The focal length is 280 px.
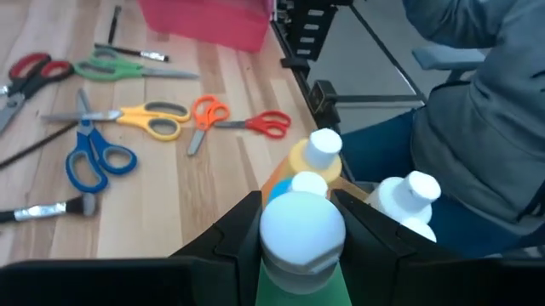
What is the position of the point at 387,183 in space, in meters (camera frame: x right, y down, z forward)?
(0.101, 0.025, 0.247)

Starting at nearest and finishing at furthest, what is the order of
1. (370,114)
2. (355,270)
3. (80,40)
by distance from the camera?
(355,270) → (80,40) → (370,114)

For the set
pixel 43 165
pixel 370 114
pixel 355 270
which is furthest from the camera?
pixel 370 114

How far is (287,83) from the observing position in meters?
0.537

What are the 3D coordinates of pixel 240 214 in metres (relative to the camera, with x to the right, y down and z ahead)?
(-0.010, 0.017, 0.081)

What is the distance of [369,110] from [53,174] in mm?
1861

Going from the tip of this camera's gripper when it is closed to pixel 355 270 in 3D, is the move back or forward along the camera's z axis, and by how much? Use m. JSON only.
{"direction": "back", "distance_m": 0.030}

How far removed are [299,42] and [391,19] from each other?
8.791 feet

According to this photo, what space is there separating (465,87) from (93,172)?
0.841 m

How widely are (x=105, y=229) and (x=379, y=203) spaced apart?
308 mm

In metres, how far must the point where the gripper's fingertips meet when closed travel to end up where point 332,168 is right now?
0.141

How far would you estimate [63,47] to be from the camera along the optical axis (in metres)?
0.482

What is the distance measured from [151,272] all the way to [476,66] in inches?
42.35

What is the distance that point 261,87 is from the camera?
51.7 cm

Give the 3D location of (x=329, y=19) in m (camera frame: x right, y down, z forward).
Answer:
(0.163, -0.408, 0.818)

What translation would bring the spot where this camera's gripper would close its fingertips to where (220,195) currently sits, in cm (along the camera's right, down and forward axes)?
(-8.4, 3.6, 27.3)

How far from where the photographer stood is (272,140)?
1.480ft

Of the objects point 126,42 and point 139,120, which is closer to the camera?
point 139,120

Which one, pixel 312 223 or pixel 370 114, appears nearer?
pixel 312 223

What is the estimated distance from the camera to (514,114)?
0.597 meters

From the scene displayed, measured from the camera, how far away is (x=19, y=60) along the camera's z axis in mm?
431

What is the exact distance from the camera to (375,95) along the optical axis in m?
2.043

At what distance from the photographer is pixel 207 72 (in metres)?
0.513

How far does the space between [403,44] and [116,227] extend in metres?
2.979

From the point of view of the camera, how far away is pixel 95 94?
431mm

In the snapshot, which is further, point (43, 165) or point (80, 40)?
point (80, 40)

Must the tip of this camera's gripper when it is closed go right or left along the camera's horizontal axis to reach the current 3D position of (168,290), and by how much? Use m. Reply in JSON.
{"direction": "left", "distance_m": 0.024}
